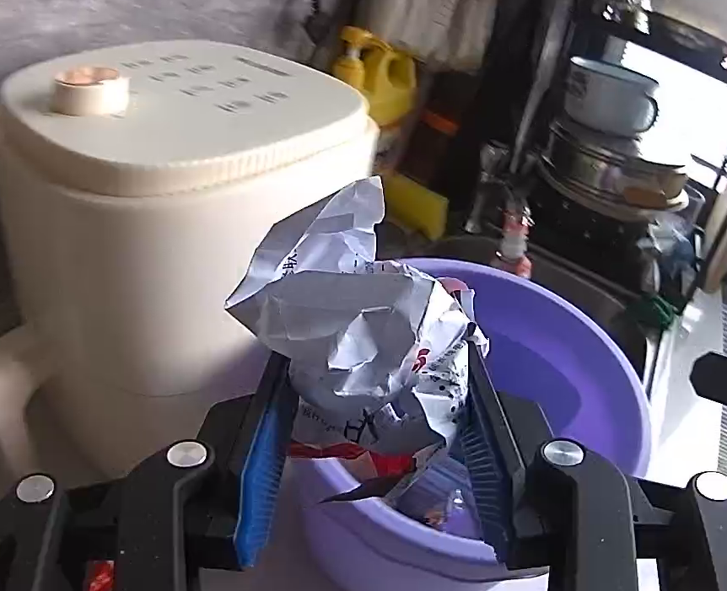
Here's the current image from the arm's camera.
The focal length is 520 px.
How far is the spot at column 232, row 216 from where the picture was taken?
~8.0 inches
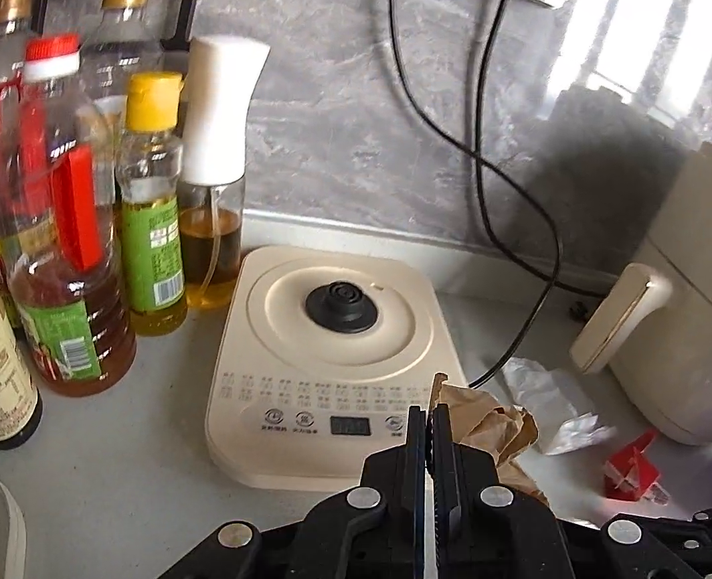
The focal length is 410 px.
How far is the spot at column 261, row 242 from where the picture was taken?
~14.7 inches
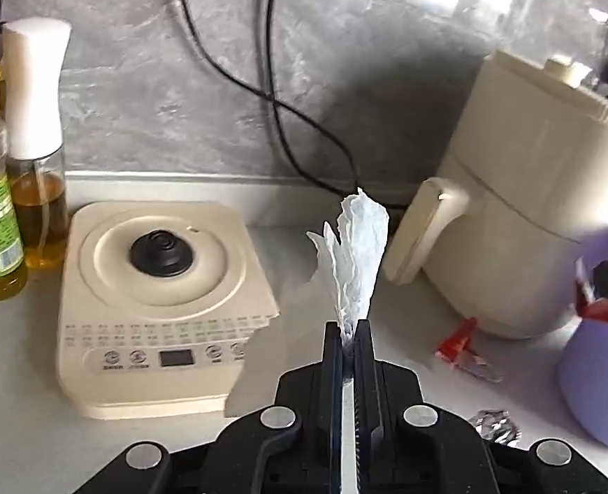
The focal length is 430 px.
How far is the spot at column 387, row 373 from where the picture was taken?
~3.9 inches
